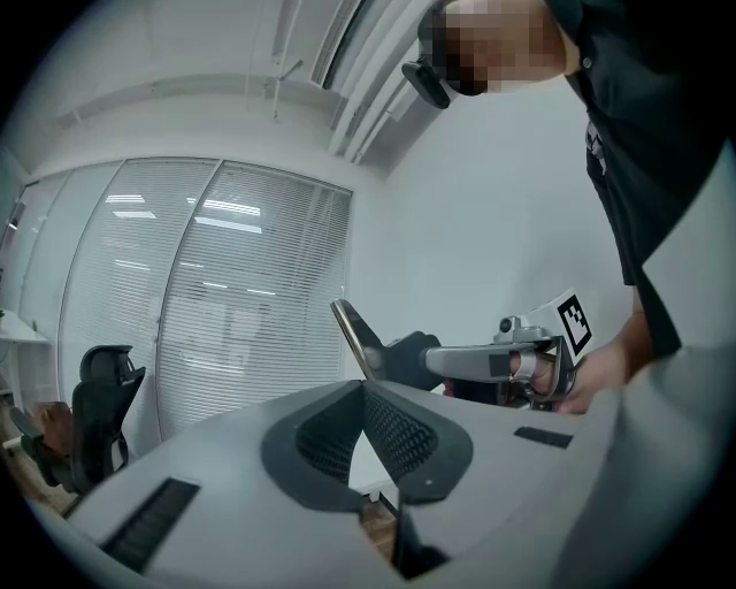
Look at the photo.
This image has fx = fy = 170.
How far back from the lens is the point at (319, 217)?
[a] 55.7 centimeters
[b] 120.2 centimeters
b
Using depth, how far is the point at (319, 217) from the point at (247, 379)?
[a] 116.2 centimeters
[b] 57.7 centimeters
a
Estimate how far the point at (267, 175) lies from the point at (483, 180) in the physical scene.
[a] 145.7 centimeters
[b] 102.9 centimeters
a
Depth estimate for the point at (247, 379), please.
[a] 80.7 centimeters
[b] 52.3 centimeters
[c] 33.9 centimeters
a
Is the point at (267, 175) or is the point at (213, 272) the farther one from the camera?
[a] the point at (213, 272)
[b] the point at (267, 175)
b
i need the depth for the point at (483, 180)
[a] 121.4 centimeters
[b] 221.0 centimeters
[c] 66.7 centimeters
c
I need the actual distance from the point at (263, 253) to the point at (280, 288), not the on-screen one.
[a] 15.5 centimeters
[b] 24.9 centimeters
b
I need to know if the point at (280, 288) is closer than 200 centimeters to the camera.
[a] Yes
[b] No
a
